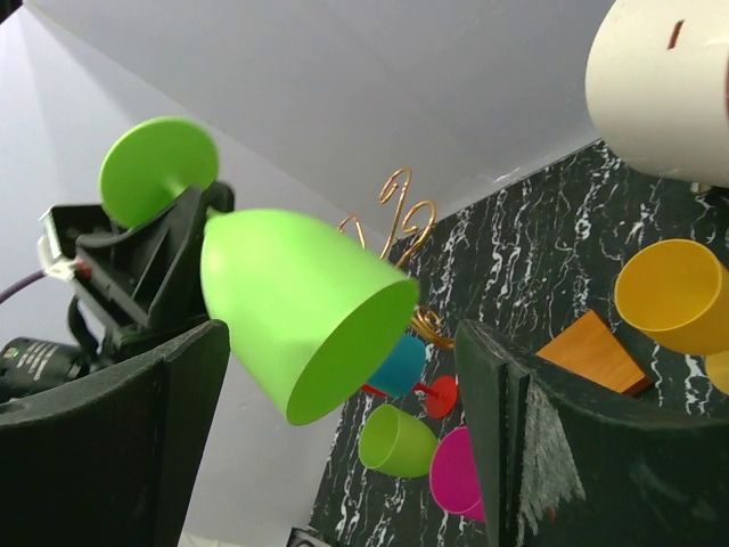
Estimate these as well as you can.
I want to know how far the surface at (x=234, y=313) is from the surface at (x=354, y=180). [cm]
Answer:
91.8 cm
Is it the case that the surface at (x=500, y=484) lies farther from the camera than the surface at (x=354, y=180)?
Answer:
no
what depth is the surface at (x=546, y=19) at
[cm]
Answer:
65.5 cm
